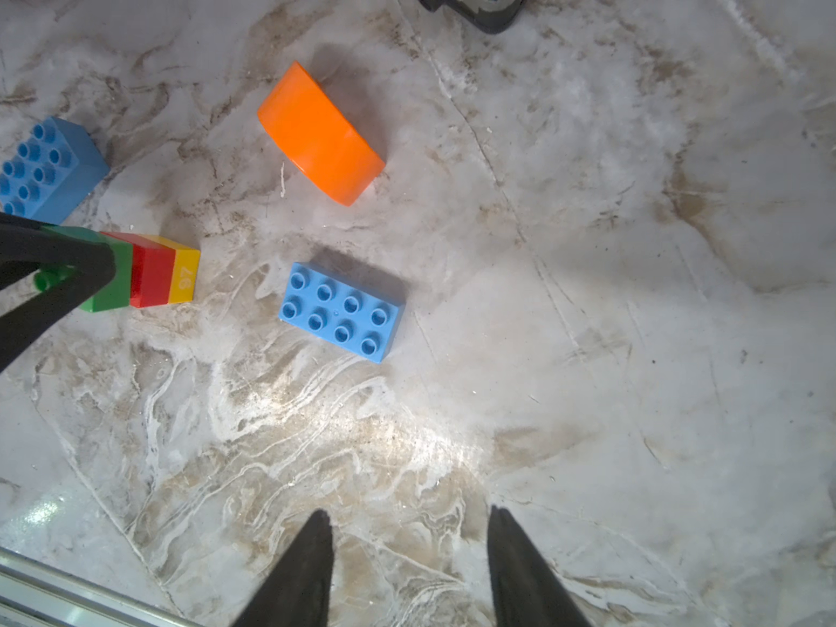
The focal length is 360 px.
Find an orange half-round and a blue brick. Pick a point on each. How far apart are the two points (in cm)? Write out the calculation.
Orange half-round: pixel (303, 122), depth ≈ 17.1 cm
Blue brick: pixel (55, 169), depth ≈ 22.0 cm
Offset across the image ≈ 16.5 cm
Depth offset = 22.0 − 17.1 = 4.9 cm
Distance = √(offset across the image² + depth offset²) = √(16.5² + 4.9²) = 17.2 cm
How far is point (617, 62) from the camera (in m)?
0.176
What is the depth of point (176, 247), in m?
0.218
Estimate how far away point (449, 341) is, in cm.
21.0
